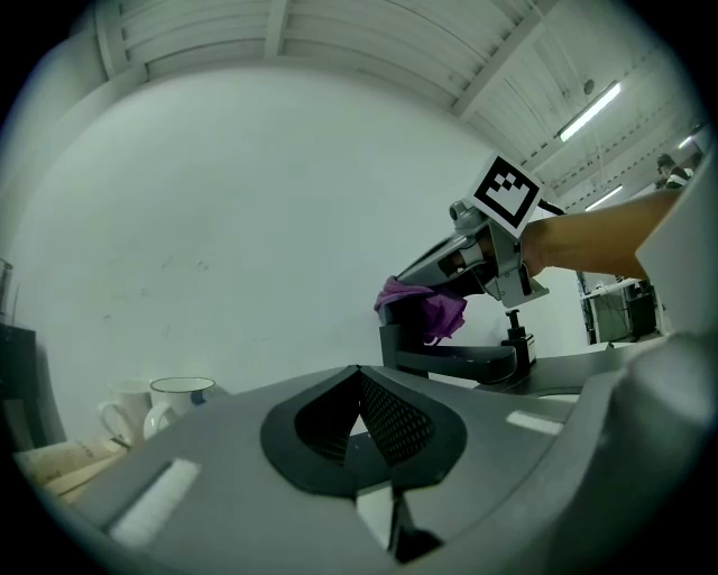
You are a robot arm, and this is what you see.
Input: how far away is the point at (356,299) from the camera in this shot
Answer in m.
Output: 0.258 m
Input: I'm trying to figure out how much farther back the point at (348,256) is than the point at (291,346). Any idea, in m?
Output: 0.066 m
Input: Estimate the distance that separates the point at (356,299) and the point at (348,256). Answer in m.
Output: 0.072 m
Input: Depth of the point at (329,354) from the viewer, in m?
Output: 0.222 m
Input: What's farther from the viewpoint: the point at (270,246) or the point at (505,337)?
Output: the point at (505,337)
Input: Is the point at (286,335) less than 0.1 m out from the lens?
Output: nope
